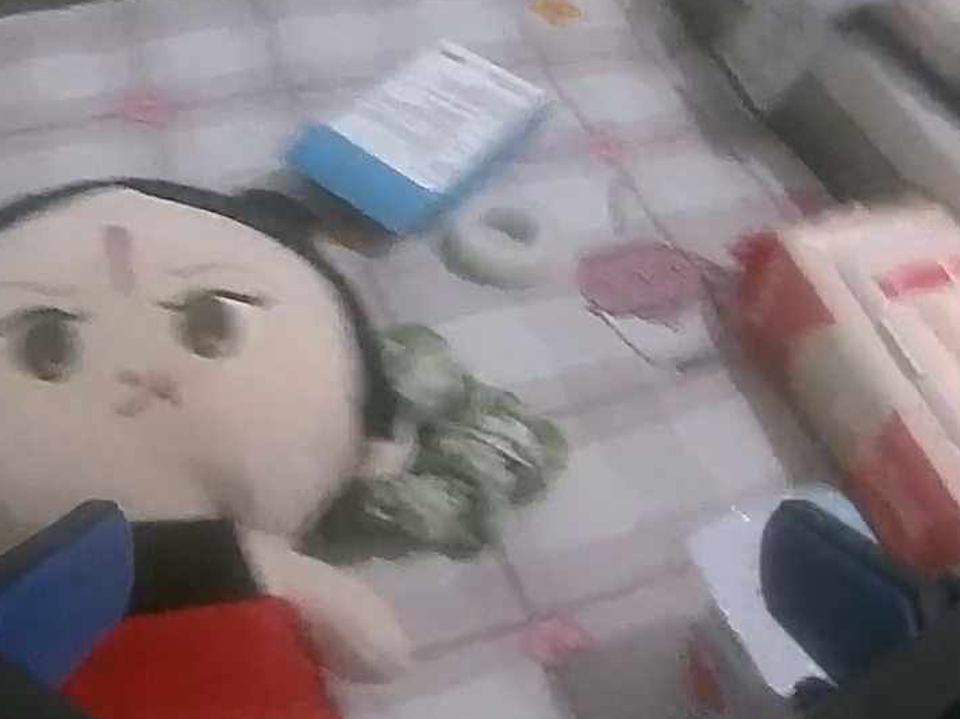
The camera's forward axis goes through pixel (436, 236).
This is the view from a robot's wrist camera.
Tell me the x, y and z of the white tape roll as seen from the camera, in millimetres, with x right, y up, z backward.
(22, 12, -454)
